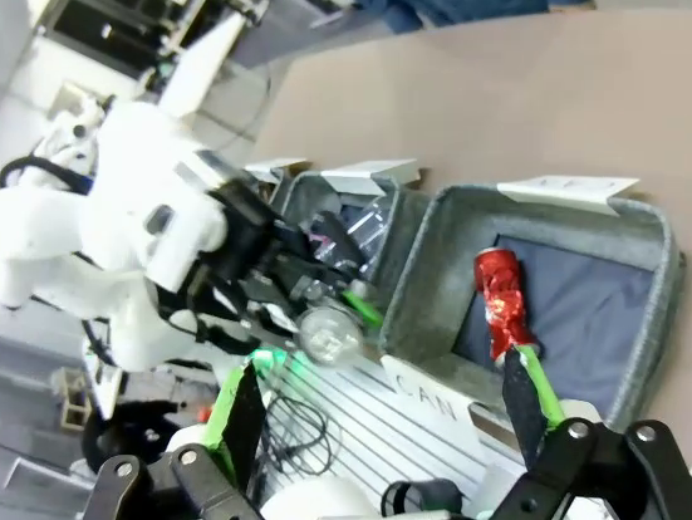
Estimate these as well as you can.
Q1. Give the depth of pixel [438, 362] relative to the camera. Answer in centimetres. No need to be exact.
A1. 55 cm.

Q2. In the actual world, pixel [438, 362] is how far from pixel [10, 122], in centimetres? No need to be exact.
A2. 621 cm.

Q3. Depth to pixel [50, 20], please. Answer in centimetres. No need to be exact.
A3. 440 cm.

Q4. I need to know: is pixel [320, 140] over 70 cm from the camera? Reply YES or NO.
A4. YES.

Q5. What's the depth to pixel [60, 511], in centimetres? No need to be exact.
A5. 273 cm.

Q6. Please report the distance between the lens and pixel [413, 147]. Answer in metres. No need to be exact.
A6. 0.74 m.

